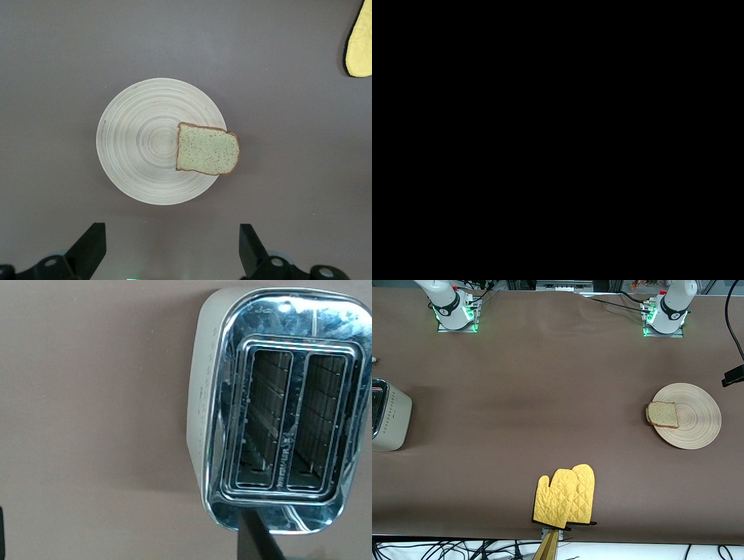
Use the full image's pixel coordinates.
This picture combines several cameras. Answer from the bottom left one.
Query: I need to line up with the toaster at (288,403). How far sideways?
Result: Maybe 14.3 cm right.
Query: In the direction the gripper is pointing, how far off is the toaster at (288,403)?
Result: I'd say 21.3 cm.
